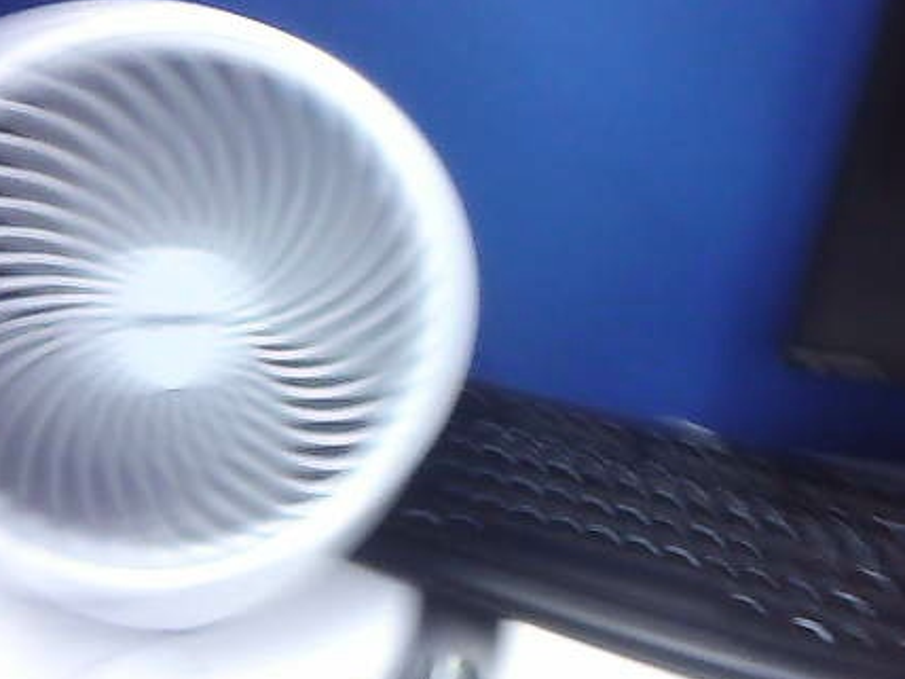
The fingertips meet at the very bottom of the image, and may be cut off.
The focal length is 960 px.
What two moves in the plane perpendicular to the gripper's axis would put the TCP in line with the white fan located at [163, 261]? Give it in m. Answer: 0.113 to the left, 0.063 down
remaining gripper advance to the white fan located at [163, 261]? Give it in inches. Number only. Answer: 8.3
